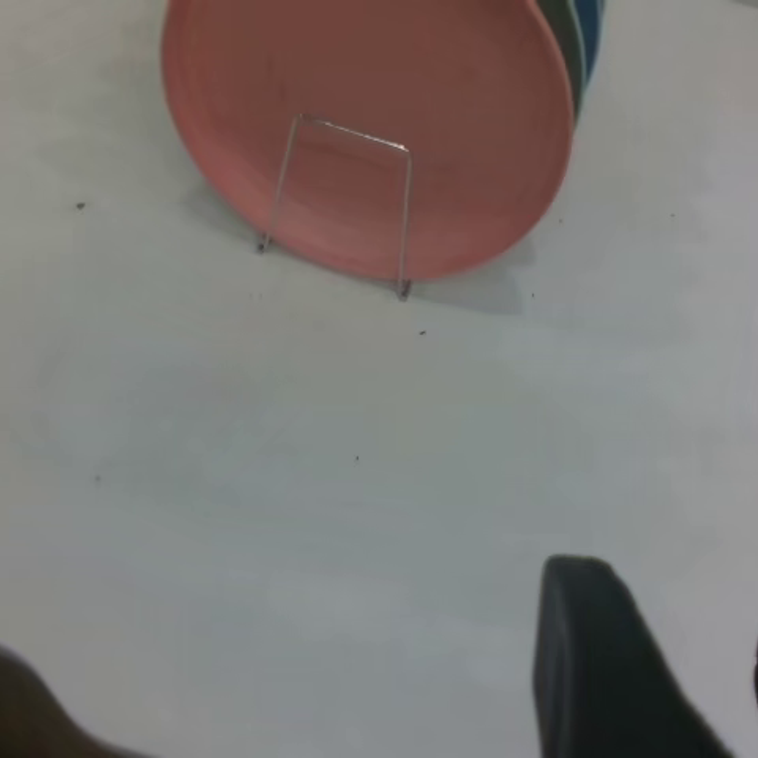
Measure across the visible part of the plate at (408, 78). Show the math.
Physical size ~ 19.9 cm
Edge pixels: (187, 149), (570, 149)
Size in the image = 570 - 187 = 383 px
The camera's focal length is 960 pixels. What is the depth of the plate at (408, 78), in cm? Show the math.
Distance from the camera = focal length * physical size / size in the image = 960 * 19.9 / 383 = 49.9 cm
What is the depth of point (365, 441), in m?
0.48
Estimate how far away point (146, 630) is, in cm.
41.9
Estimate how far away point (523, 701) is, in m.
0.42
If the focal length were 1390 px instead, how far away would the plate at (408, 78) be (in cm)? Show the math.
Distance from the camera = focal length * physical size / size in the image = 1390 * 19.9 / 383 = 72.2 cm
